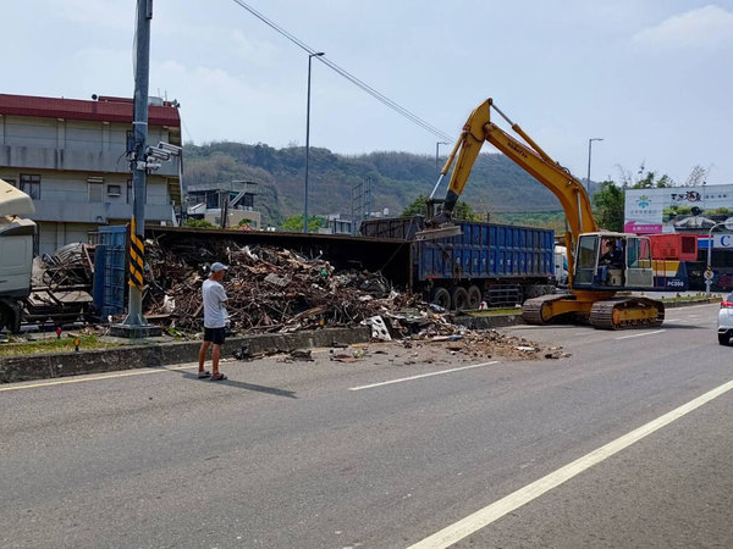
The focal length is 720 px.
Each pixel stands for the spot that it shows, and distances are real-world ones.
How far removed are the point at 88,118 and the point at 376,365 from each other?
119 feet

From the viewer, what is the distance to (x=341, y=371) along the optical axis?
11.8 m

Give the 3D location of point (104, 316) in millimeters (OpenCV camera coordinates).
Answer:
(-6279, 1010, 16990)

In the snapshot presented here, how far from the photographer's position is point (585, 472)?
6.11 metres

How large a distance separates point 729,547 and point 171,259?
14.4 metres

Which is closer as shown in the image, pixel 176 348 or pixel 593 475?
pixel 593 475

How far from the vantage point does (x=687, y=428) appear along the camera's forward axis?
26.0ft

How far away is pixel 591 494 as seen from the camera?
5.55 m

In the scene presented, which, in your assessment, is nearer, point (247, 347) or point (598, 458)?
point (598, 458)

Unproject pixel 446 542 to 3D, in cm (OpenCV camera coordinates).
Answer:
(49, 166, 448)

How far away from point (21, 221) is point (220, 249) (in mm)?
4711

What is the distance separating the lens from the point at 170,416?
25.8 ft

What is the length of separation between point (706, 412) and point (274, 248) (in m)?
11.9

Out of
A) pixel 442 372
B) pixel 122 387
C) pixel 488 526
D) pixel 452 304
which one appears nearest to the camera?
pixel 488 526

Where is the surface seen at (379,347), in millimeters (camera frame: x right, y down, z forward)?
(268, 1559, 15446)

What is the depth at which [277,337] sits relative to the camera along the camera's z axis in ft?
46.8

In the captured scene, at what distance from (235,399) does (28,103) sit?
129 feet

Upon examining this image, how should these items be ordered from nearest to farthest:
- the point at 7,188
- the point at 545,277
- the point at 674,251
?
the point at 7,188, the point at 545,277, the point at 674,251

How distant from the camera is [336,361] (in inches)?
512

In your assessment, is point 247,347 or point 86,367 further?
point 247,347

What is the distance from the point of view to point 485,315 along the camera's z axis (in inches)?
836

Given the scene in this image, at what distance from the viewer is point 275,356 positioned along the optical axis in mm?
13371

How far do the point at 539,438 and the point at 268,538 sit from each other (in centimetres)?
367
